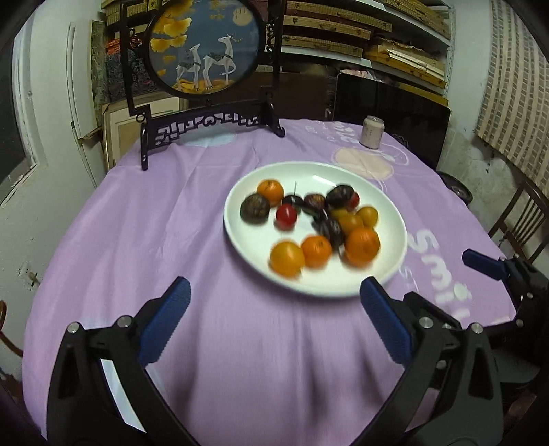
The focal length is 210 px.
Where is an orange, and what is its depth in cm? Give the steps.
Position in the image: (315, 246)
Endpoints: (313, 235), (321, 267)
Span in pixels = √((321 - 313)² + (267 - 235)²) = 33 px
Physical span ≈ 3.7 cm
Distance from the camera = focal length · physical span / span in pixels = 210 · 3.7 / 33 = 23.5 cm
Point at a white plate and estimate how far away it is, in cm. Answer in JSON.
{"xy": [338, 279], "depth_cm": 22.9}
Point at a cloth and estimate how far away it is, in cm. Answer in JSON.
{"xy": [260, 363], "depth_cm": 16.1}
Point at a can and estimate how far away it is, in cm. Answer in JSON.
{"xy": [374, 126], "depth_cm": 51.2}
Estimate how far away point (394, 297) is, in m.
0.217
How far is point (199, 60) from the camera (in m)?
0.370
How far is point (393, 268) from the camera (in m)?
0.210
